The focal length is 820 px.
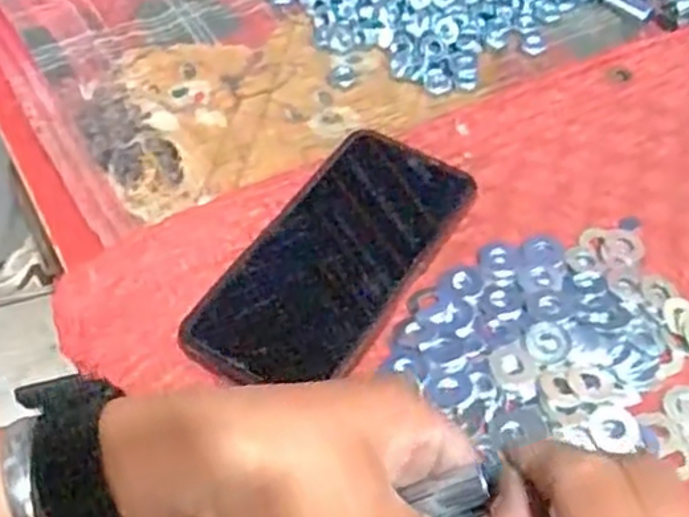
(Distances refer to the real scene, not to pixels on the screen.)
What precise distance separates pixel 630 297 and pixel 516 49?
0.672 ft

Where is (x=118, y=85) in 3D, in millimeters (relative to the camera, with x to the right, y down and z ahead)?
(-138, -105, 497)

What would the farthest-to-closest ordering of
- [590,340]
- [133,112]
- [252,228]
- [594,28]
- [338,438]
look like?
[594,28], [133,112], [252,228], [590,340], [338,438]

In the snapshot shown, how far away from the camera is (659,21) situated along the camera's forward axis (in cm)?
55.2

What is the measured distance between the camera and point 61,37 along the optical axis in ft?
1.714

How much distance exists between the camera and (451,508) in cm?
28.5

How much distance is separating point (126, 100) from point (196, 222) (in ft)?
0.357

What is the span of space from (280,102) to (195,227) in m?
0.111

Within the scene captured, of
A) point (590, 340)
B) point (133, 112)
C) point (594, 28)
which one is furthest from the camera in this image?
point (594, 28)

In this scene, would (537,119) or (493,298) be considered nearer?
(493,298)

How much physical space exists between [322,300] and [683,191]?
218 millimetres

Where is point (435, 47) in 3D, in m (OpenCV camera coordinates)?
(0.057, -0.134, 0.520)

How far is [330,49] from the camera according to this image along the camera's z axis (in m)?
0.526

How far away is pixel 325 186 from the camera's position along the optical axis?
0.435 m

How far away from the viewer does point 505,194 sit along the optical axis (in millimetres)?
454

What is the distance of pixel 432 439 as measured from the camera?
28.4 cm

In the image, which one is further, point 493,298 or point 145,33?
point 145,33

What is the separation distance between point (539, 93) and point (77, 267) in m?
0.291

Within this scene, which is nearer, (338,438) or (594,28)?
(338,438)

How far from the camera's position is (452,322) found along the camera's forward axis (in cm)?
39.8

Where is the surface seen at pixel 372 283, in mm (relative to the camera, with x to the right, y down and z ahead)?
(14, 12, 407)

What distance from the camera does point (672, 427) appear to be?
1.216 feet

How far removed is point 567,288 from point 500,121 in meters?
0.125
